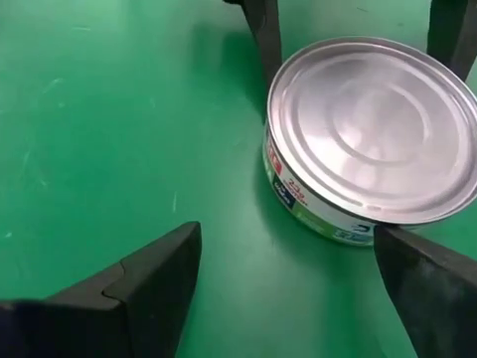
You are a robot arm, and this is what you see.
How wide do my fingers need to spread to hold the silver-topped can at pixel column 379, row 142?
0.080 m
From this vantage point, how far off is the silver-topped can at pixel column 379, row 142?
0.112 m
